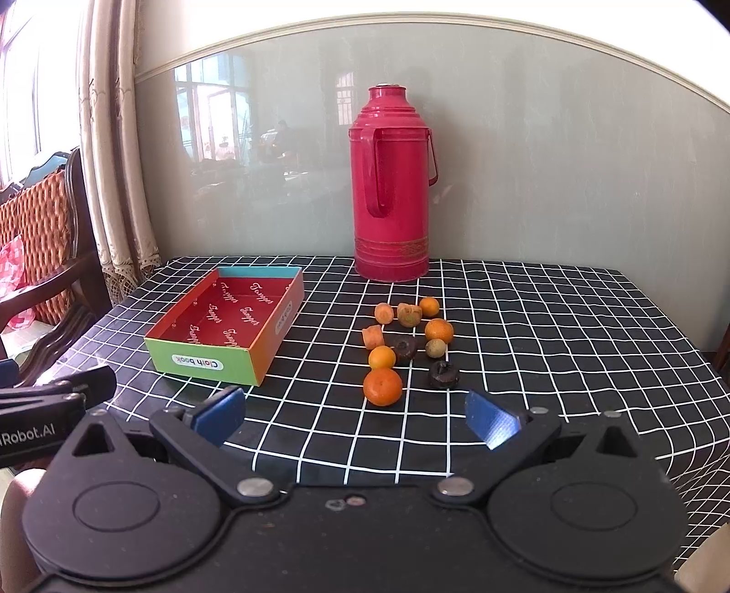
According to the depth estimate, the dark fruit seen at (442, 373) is 0.38 m from the camera.
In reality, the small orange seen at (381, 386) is 0.04 m wide.
